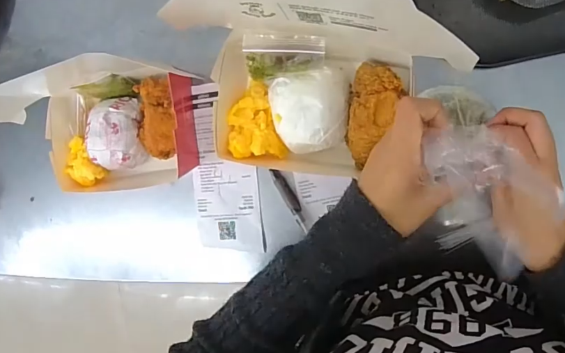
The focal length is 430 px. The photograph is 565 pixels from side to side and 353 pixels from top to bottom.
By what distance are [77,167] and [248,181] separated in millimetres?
215

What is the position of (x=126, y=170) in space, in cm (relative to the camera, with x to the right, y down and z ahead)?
(-19.2, -0.9, 50.1)

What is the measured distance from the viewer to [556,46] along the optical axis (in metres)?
0.371

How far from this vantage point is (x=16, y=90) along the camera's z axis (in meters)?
0.451

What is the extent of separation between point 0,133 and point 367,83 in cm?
56.0

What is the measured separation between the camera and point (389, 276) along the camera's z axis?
0.387 meters

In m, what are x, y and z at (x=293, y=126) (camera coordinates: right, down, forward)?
(0.010, -0.049, 0.415)

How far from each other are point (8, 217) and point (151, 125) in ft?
1.205

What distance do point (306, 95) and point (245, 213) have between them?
15.4cm

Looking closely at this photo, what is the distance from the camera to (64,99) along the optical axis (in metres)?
0.469

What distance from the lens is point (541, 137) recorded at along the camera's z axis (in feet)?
0.862

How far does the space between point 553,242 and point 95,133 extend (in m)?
0.469

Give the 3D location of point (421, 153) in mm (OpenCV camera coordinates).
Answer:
(91, -16, 271)

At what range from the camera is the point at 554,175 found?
265 millimetres

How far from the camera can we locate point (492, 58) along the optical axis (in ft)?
1.300

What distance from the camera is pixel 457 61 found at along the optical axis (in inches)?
12.53

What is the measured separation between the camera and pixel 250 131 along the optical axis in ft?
1.439
